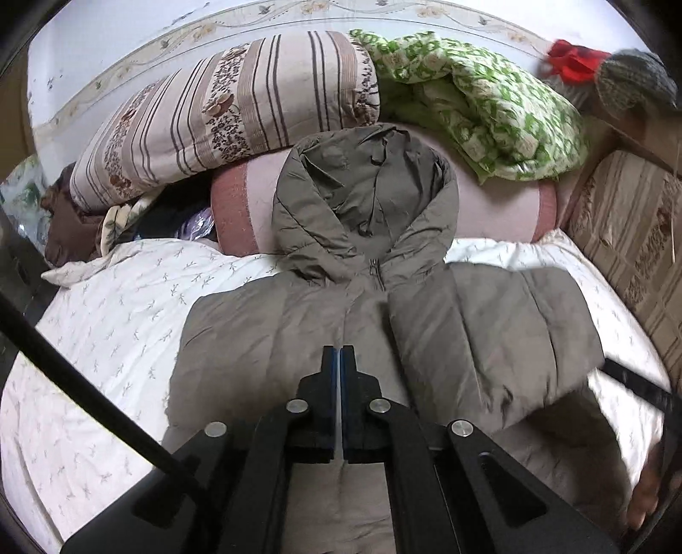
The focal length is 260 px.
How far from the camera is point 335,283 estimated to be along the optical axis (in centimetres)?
36.0

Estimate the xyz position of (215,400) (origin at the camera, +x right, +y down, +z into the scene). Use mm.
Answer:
(-118, 110, 211)

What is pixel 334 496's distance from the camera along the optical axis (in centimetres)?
16.7

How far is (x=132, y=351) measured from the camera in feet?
1.00

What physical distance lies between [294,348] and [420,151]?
1.135 ft

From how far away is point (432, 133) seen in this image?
455mm

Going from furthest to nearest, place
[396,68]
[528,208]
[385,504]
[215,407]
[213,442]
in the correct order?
[528,208] > [396,68] > [215,407] > [385,504] > [213,442]

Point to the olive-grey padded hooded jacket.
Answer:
(384, 307)

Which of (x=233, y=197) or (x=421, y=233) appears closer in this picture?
(x=421, y=233)

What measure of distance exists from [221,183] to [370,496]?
54.5 cm

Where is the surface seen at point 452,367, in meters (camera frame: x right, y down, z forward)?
(0.093, 0.069, 0.196)

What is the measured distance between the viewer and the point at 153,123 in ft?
1.14

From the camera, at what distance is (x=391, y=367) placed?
9.85 inches

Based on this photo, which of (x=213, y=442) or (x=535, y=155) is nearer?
(x=213, y=442)

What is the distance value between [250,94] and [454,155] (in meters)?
0.39

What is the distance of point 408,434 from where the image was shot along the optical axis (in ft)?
0.21

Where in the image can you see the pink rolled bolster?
[503,213]

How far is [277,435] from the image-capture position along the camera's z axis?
0.205 feet

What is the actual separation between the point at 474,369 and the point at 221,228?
0.50 meters
